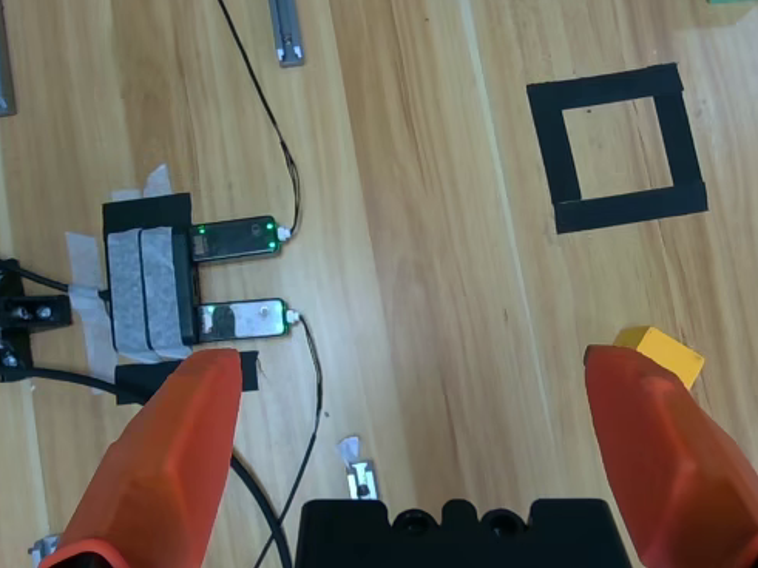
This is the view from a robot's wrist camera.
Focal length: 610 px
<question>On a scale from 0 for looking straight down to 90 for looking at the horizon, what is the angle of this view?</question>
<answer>Approximately 9°.</answer>
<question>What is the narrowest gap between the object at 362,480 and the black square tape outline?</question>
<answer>Approximately 7.4 inches.</answer>
